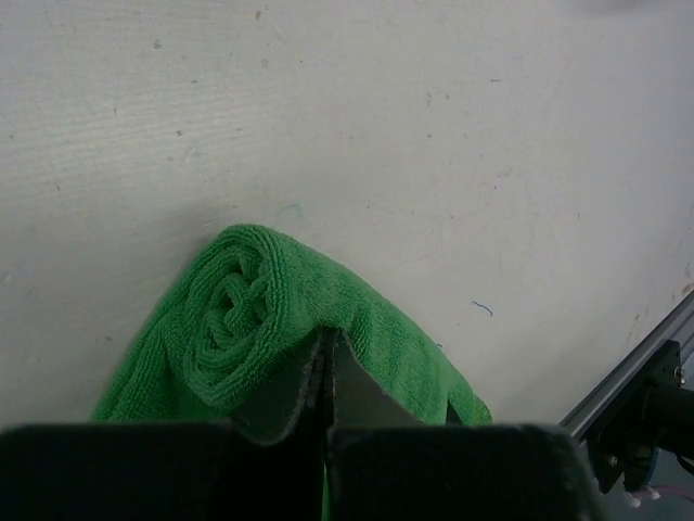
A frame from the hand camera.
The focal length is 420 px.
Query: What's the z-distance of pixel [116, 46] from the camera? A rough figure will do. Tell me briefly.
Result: Pixel [116, 46] sits 14 centimetres from the camera.
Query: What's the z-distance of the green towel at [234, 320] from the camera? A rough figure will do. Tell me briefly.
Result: The green towel at [234, 320] sits 14 centimetres from the camera.
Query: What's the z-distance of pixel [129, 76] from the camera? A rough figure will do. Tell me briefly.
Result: Pixel [129, 76] sits 15 centimetres from the camera.
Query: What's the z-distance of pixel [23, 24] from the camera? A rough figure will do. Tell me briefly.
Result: Pixel [23, 24] sits 13 centimetres from the camera.
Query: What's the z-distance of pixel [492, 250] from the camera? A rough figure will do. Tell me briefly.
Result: Pixel [492, 250] sits 28 centimetres from the camera.
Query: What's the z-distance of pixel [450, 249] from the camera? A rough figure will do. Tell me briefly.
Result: Pixel [450, 249] sits 25 centimetres from the camera.
